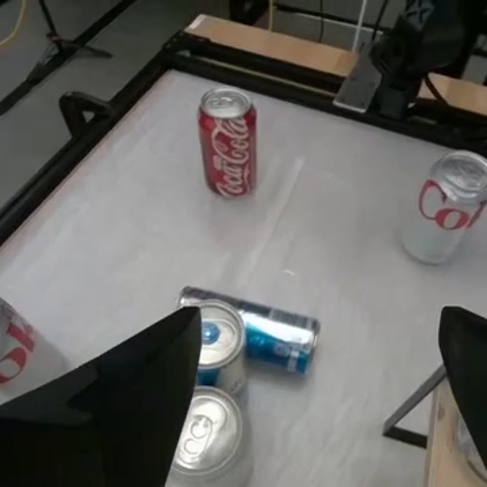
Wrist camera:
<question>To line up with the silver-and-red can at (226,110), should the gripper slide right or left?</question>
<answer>Left</answer>
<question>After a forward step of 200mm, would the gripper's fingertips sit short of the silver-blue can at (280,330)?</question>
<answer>Yes</answer>
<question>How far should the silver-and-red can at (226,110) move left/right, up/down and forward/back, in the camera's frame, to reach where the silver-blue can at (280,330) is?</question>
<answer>56mm right / 218mm down / 64mm back</answer>
